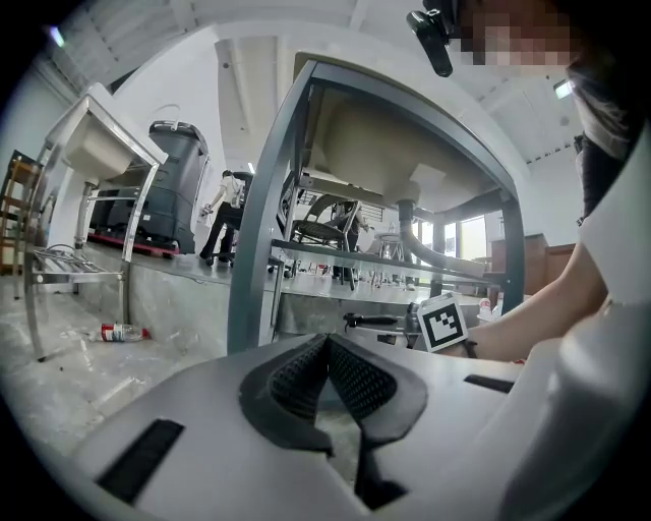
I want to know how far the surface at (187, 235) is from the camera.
103.3cm

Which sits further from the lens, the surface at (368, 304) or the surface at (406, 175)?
The surface at (368, 304)

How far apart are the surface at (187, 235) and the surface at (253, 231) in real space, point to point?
143.9cm

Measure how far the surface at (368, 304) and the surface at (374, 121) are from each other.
54.7cm

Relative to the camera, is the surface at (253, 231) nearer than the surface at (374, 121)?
Yep

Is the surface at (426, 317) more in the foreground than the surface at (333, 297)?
Yep

